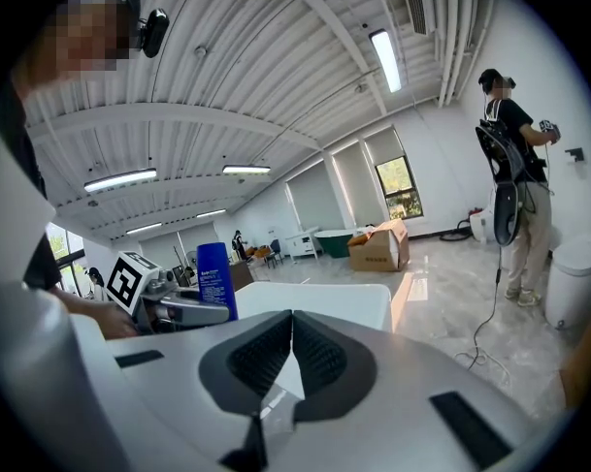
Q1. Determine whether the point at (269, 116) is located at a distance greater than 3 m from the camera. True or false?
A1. false

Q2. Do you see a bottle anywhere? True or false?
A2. true

